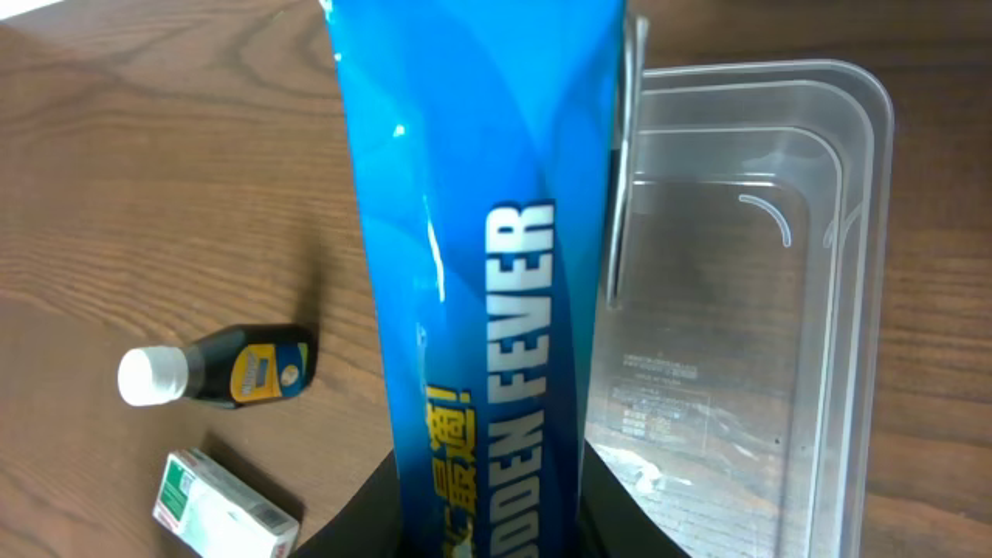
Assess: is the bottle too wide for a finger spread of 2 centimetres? yes
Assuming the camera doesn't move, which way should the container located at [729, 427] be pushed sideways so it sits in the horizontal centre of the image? left
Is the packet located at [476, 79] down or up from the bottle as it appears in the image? up
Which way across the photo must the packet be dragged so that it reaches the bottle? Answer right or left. left
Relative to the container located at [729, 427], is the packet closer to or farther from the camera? closer
